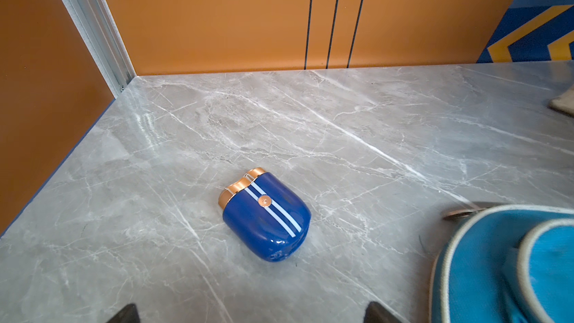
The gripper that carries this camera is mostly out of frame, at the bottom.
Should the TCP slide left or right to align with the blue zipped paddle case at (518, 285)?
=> Right
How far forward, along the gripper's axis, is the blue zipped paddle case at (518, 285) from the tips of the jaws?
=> 19 mm
